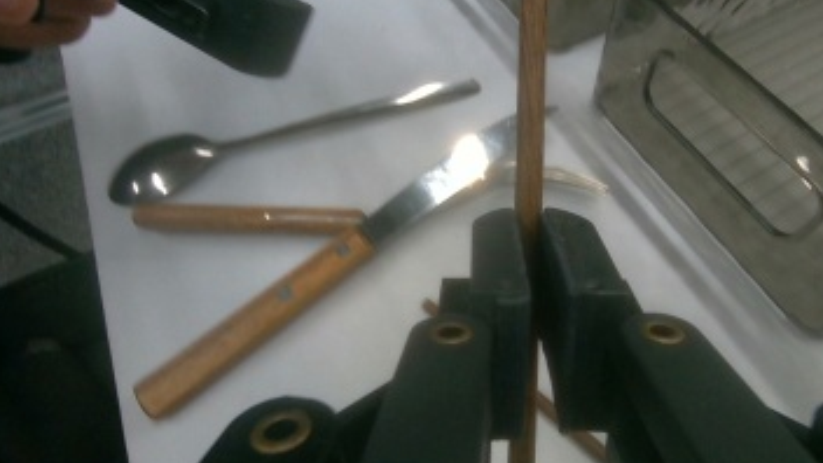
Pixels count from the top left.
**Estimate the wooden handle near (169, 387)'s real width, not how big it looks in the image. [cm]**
about 1.5 centimeters

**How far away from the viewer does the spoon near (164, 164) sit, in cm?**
about 23.6 centimeters

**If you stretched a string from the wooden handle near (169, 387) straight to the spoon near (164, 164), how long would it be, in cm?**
about 10.8 centimeters

